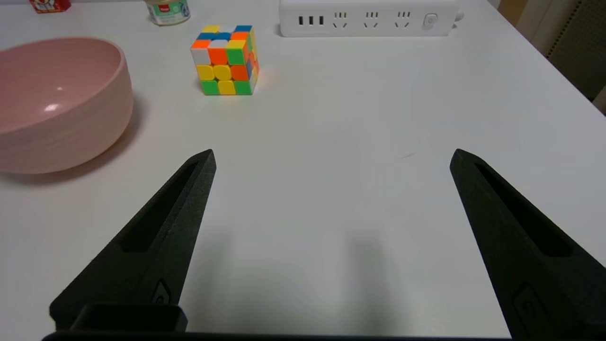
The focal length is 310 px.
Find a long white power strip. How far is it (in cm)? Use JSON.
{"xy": [369, 17], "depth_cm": 41.6}
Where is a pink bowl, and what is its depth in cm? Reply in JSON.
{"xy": [56, 102], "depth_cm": 31.8}
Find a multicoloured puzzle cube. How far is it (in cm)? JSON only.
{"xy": [227, 59], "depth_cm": 31.7}
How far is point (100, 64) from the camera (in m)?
0.305
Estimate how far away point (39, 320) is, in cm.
19.3
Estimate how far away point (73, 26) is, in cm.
50.3
